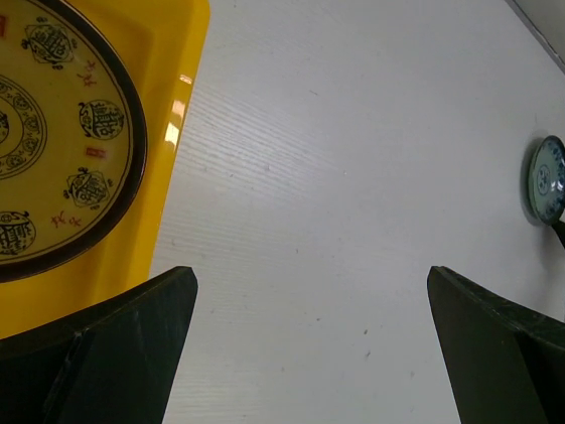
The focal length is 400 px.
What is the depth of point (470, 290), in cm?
11.3
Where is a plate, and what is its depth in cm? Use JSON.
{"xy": [73, 122], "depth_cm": 20.8}
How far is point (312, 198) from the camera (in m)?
0.371
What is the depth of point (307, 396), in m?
0.385
